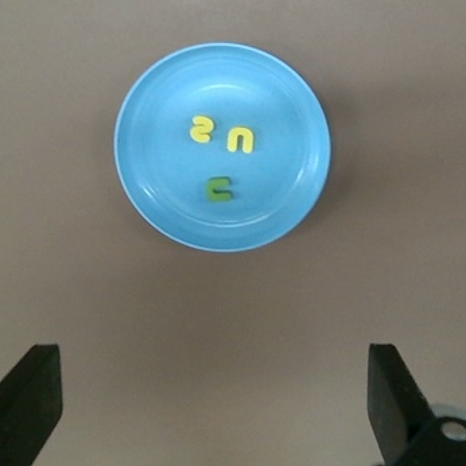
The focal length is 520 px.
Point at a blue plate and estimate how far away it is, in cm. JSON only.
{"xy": [222, 146], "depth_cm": 49.5}
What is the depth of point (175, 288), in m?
0.542
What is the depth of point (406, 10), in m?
0.468
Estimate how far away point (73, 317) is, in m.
0.553
